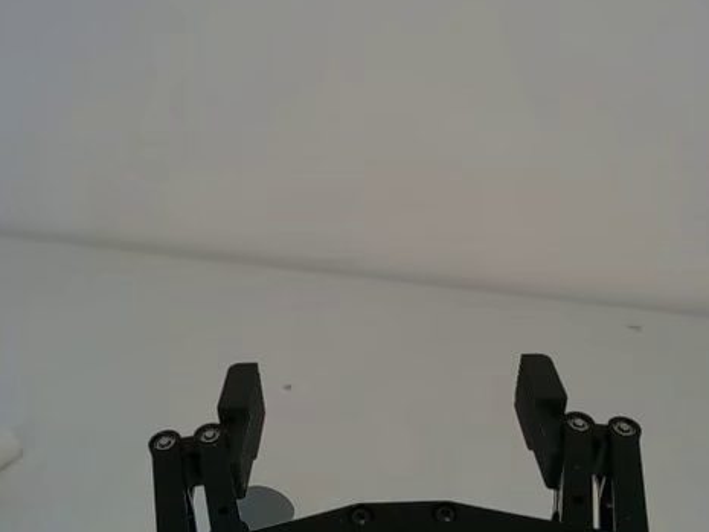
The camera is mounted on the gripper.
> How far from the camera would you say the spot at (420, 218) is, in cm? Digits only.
48.2
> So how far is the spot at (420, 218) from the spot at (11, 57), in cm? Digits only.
35.6
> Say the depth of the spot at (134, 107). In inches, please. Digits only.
19.5
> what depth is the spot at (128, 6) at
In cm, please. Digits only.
45.5
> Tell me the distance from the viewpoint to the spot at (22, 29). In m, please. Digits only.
0.484
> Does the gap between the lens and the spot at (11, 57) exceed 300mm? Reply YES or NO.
YES
